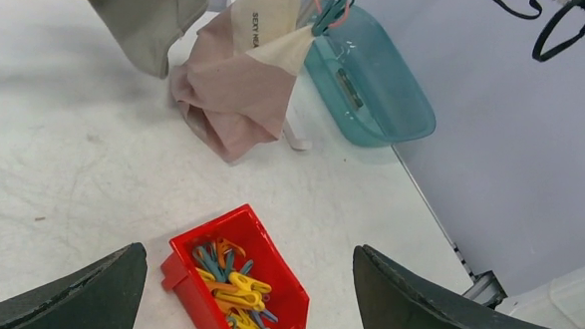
From the camera's view, which way, right or left, would the gripper need to slide to meet the teal clip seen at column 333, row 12? right
Judged from the camera's view, is the sentence 'the teal clip is not on the gripper's right' false or true? false
